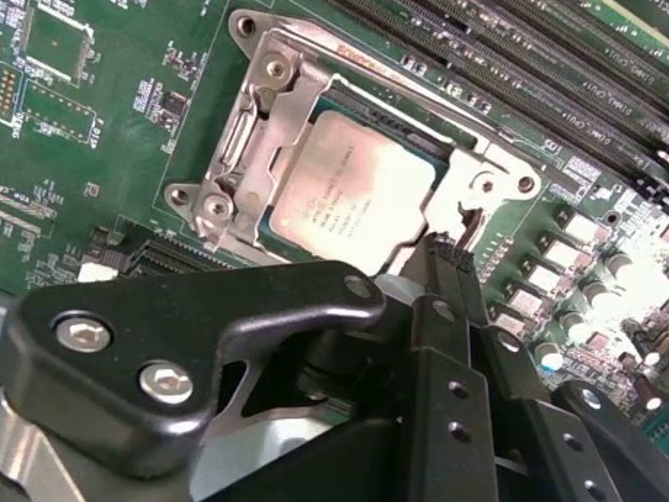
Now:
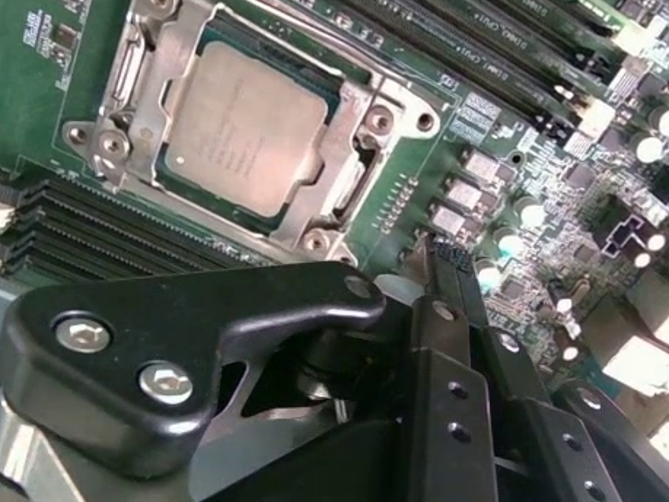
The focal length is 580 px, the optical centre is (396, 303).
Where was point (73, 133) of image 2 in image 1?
[174, 194]
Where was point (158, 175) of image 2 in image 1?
[259, 236]
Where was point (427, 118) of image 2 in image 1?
[528, 181]
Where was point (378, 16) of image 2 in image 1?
[489, 85]
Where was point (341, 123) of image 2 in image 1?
[447, 187]
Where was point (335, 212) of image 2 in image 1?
hidden
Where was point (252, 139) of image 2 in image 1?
[358, 202]
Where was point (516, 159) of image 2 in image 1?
[612, 219]
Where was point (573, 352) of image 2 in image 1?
[657, 402]
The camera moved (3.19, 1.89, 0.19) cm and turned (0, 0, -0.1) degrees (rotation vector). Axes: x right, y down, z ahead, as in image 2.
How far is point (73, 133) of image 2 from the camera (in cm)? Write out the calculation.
In image 1: (174, 194)
Lens distortion: small
With the camera's turn undone = (174, 194) rotated by (0, 0, 0.1) degrees = (174, 194)
Parallax in x = 174 − 73 = 101 px
Pixels from centre = 174 − 396 = -222 px
Depth = (focal length × move right − pixels from centre × move ahead) ÷ parallax = (580 × 3.19 − (-222) × 0.19) ÷ 101 = (1850.2 − (-42.18)) ÷ 101 = 1892.38 ÷ 101 = 18.7 cm
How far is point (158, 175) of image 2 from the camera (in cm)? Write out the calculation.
In image 1: (259, 236)
Lens distortion: small
With the camera's turn undone = (259, 236) rotated by (0, 0, 0.1) degrees = (259, 236)
Parallax in x = 259 − 158 = 101 px
Pixels from centre = 259 − 396 = -137 px
Depth = (focal length × move right − pixels from centre × move ahead) ÷ parallax = (580 × 3.19 − (-137) × 0.19) ÷ 101 = (1850.2 − (-26.03)) ÷ 101 = 1876.23 ÷ 101 = 18.6 cm
